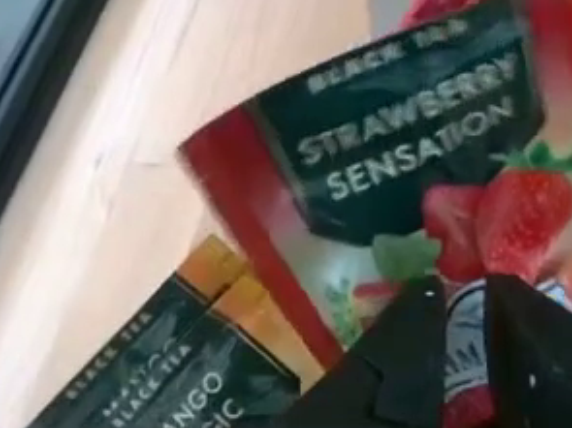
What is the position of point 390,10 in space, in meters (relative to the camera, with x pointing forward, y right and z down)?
(0.226, 0.039, -0.075)

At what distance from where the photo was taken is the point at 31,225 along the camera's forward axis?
28.5 centimetres

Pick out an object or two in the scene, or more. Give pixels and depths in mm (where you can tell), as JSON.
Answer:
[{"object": "red strawberry tea sachet", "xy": [450, 175], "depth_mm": 101}, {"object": "mango sachet", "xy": [161, 378]}]

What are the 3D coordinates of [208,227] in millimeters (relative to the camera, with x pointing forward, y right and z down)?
(232, -26, 5)

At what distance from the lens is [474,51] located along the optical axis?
0.331 feet

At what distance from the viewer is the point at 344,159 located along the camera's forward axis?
104 mm

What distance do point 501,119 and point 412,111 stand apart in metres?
0.01

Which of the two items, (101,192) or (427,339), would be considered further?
(101,192)

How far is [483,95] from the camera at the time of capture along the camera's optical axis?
10.0cm

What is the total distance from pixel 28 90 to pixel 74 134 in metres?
0.03

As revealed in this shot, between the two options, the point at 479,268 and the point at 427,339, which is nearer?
the point at 427,339

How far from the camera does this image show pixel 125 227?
0.836 feet

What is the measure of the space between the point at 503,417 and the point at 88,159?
0.23 m

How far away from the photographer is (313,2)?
0.817 ft

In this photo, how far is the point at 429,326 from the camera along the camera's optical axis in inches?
3.20

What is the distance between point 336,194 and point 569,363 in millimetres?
48

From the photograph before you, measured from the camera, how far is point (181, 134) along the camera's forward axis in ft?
0.85

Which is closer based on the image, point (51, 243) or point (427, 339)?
point (427, 339)
